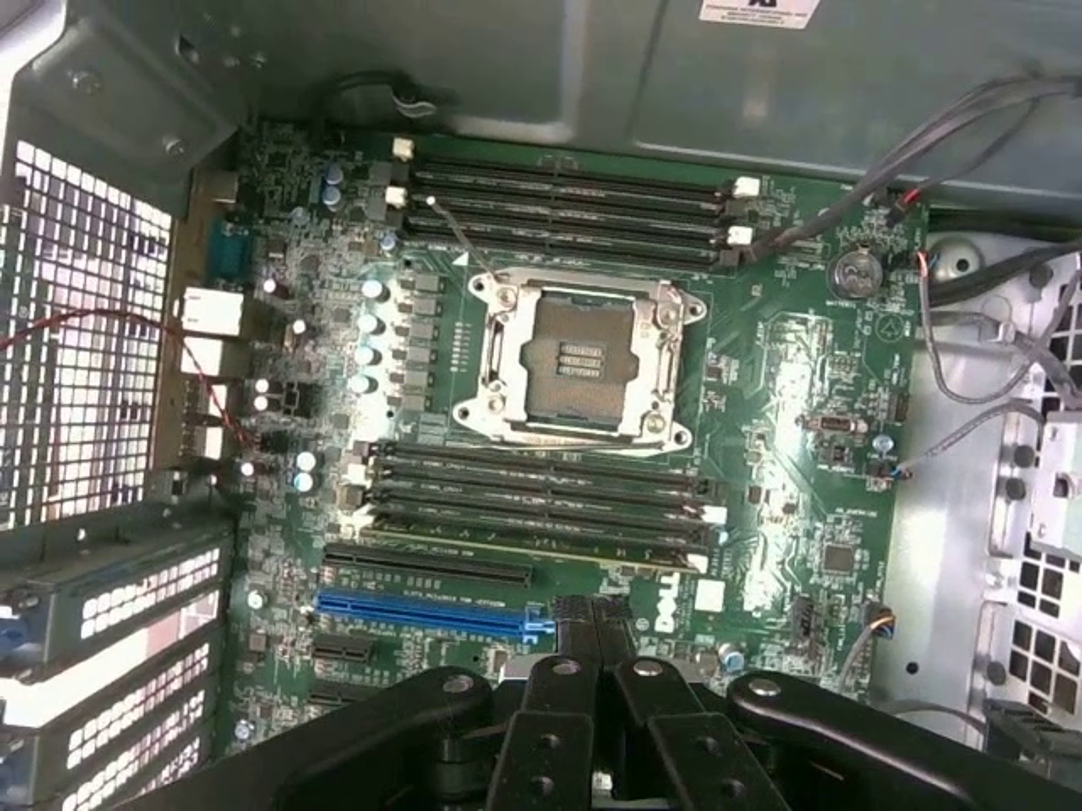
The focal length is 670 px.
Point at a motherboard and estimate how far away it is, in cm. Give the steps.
Location: (528, 389)
Opposite edges: (247, 436), (894, 488)
Span in the image = sqrt((894 - 247)^2 + (488 - 436)^2) = 649 px
Real span ≈ 28.0 cm
Distance from the camera = focal length * real span / span in the image = 670 * 28.0 / 649 = 28.9 cm
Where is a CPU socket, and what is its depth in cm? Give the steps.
Location: (580, 355)
Opposite edges: (483, 351), (678, 371)
Span in the image = sqrt((678 - 483)^2 + (371 - 351)^2) = 196 px
Real span ≈ 8.4 cm
Distance from the camera = focal length * real span / span in the image = 670 * 8.4 / 196 = 28.7 cm
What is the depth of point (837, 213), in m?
0.239
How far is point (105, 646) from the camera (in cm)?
21.2
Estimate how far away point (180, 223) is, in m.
0.261
